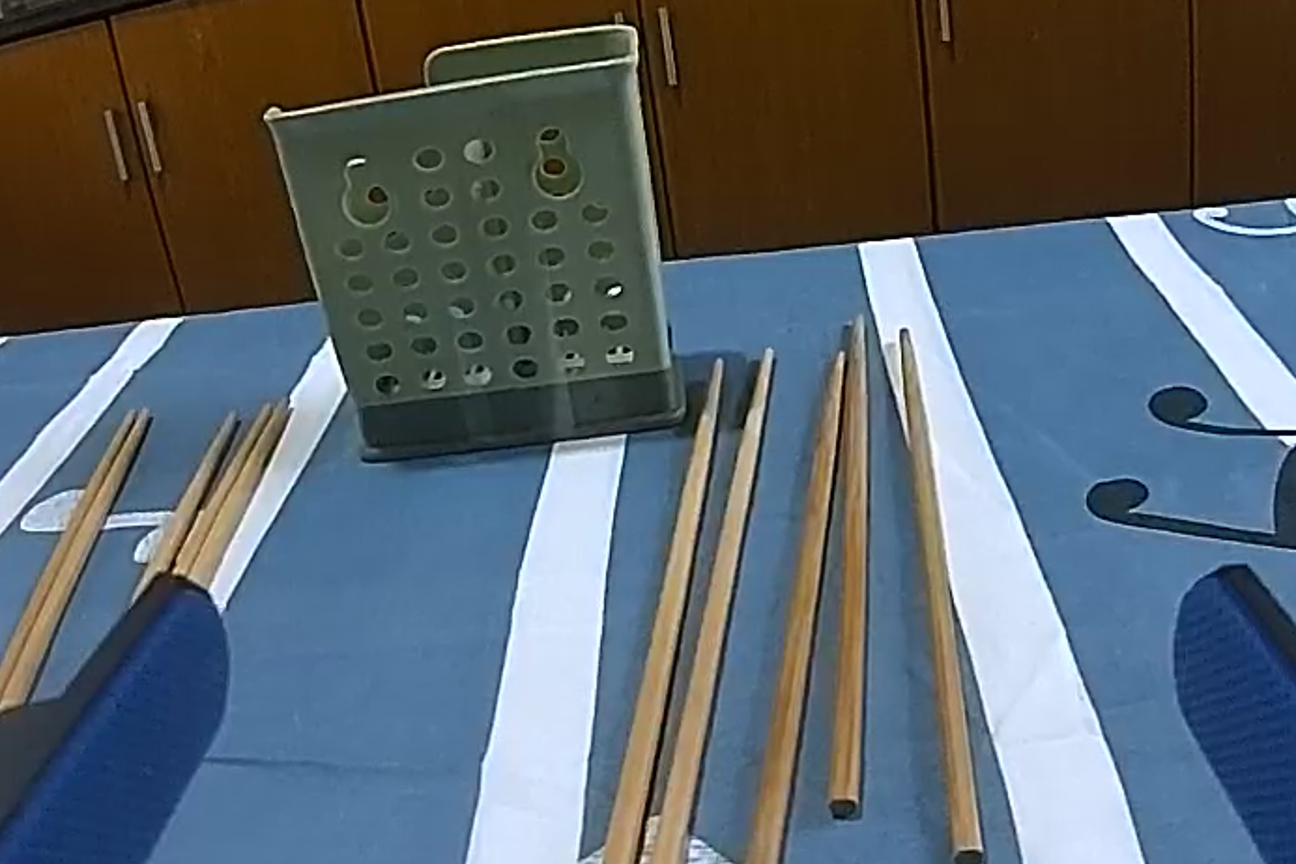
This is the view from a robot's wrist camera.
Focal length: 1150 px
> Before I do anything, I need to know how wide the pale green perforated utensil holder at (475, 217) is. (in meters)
about 0.129 meters
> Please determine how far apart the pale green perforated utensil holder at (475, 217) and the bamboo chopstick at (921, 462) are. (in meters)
about 0.178 meters
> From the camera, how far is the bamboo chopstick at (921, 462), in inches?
about 15.3 inches
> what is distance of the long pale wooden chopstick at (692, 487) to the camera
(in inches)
about 15.4 inches
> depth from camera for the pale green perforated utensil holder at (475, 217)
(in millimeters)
about 404 millimeters
